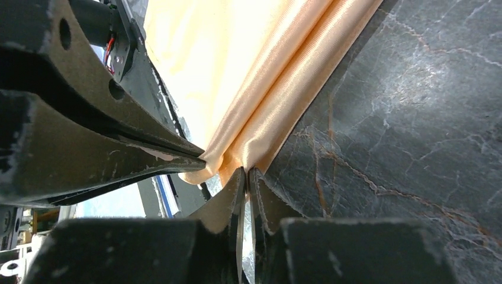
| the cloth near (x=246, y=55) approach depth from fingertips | 0.07 meters |
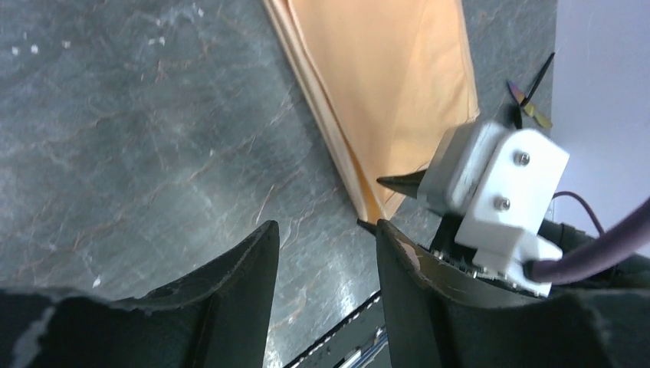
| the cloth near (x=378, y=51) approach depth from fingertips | 0.22 meters |
